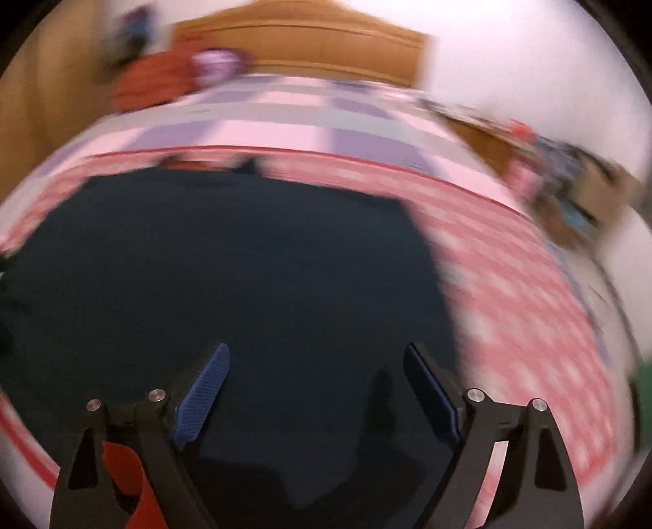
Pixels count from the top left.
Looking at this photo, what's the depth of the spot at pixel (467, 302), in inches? Around 11.2 inches.
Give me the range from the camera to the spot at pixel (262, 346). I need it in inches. Around 5.9 inches.
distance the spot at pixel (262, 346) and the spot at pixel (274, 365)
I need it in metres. Around 0.015 metres.
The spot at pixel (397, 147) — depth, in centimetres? Around 65.0 centimetres.
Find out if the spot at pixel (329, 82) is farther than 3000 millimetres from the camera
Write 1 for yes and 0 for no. 0
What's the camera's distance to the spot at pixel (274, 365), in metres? Around 0.142 metres.
